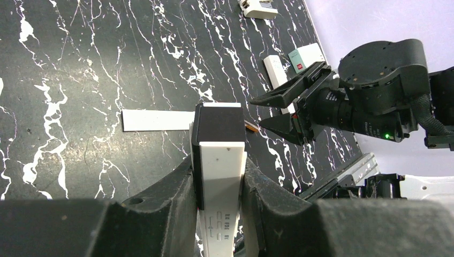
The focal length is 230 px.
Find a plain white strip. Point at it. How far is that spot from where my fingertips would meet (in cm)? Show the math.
Where the fingertips would meet: pixel (219, 158), depth ≈ 14.9 cm
Plain white strip: pixel (141, 120), depth ≈ 31.4 cm
Ahead = object depth - fingertip depth = 31.4 - 14.9 = 16.5 cm
Right of the fingertips ≈ -10.8 cm
Down from the fingertips ≈ -3.2 cm
Distance = √(ahead² + right² + down²) = √(16.5² + (-10.8)² + (-3.2)²) = 20.0 cm
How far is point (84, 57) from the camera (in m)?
0.29
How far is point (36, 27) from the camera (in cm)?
26.8
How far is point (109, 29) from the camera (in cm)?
32.2
